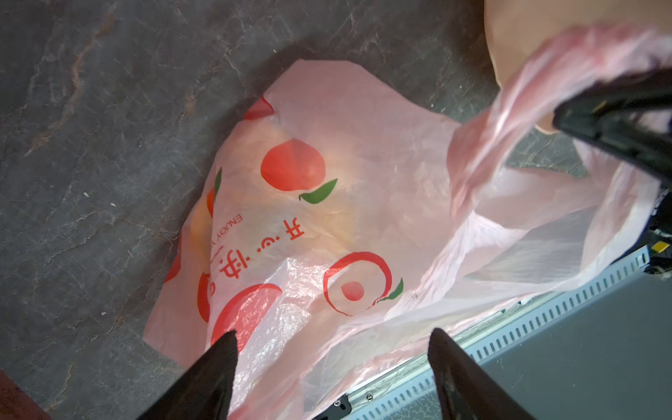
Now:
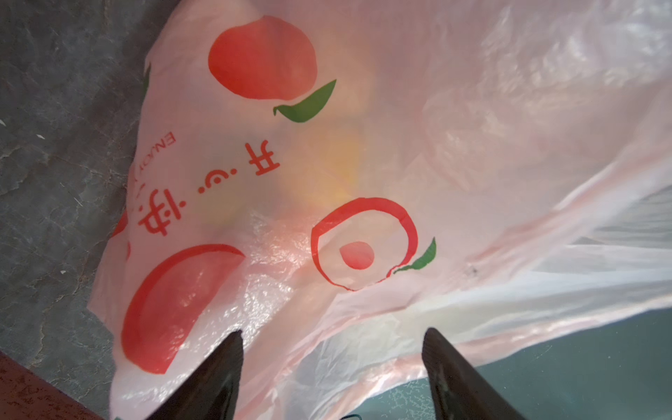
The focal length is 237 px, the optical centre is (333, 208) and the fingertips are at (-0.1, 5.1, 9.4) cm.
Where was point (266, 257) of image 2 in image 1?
[294, 292]
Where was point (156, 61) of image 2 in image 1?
[226, 167]
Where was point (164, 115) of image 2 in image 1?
[234, 203]
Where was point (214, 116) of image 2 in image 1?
[265, 203]
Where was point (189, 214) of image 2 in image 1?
[251, 264]
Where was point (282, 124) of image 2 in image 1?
[304, 206]
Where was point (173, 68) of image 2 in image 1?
[238, 173]
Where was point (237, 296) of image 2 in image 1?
[275, 319]
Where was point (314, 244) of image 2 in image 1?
[325, 283]
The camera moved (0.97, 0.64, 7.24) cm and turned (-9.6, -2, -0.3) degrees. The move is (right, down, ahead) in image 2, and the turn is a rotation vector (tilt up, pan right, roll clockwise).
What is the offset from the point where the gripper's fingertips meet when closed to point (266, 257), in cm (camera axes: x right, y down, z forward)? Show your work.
In image 1: (294, 292)
Lens distortion: small
With the camera's turn undone = (294, 292) rotated by (9.6, 2, 0.3) degrees = (304, 249)
Shift in x = 304 - 266 = 38 px
Pixels from centre = 304 - 333 = -29 px
Depth = (focal length * move right - pixels from centre * move ahead) / shift = (237 * 0.97 - (-29) * 7.24) / 38 = (229.89 - (-209.96)) / 38 = 439.85 / 38 = 11.6 cm
Right of the camera: about -3.3 cm
Down from the camera: about 2.2 cm
Offset = (right, down, depth) - fingertips = (-3.3, 2.2, 11.6) - (-0.1, 5.1, 9.4) = (-3.2, -2.9, 2.2) cm
Is that point where the fingertips would close? no
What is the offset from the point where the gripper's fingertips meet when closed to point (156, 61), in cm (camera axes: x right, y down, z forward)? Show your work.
In image 1: (226, 167)
Lens distortion: small
With the camera's turn undone = (226, 167) rotated by (9.6, 2, 0.3) degrees = (232, 125)
Shift in x = 232 - 156 = 76 px
Pixels from centre = 232 - 333 = -101 px
Depth = (focal length * move right - pixels from centre * move ahead) / shift = (237 * 0.97 - (-101) * 7.24) / 76 = (229.89 - (-731.24)) / 76 = 961.13 / 76 = 12.6 cm
Right of the camera: about -9.4 cm
Down from the camera: about -7.3 cm
Offset = (right, down, depth) - fingertips = (-9.4, -7.3, 12.6) - (-0.1, 5.1, 9.4) = (-9.3, -12.4, 3.2) cm
Is that point where the fingertips would close? no
